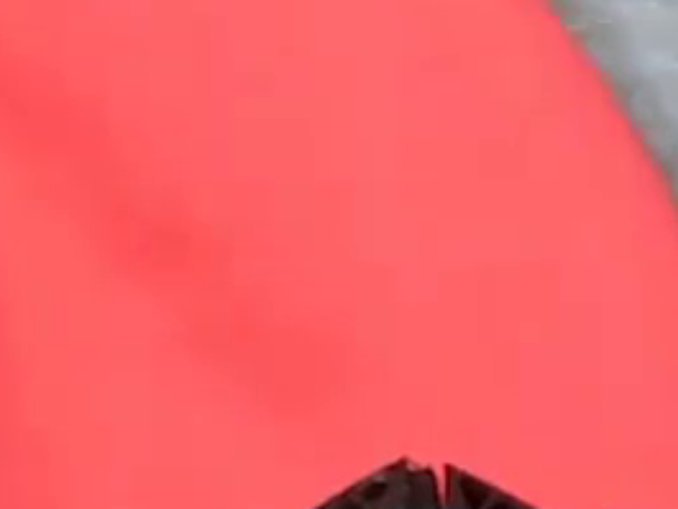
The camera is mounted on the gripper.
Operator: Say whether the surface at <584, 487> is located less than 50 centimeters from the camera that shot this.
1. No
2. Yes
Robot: 2
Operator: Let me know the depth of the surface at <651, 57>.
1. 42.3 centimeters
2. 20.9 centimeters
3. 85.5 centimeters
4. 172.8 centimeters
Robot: 2
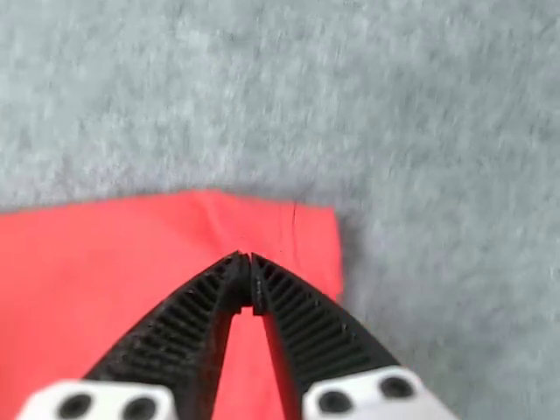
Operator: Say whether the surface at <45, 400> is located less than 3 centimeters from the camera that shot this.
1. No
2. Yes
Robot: 1
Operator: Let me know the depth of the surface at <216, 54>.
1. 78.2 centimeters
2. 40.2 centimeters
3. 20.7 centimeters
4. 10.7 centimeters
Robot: 3
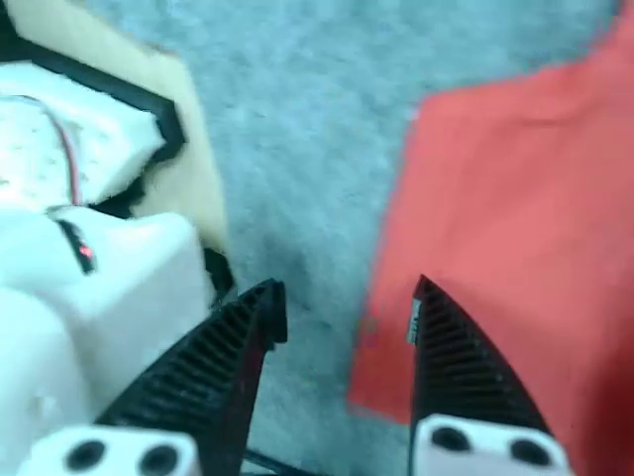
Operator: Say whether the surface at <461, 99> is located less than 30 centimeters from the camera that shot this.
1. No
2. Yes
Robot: 2
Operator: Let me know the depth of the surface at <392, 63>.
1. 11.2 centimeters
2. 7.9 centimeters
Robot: 1
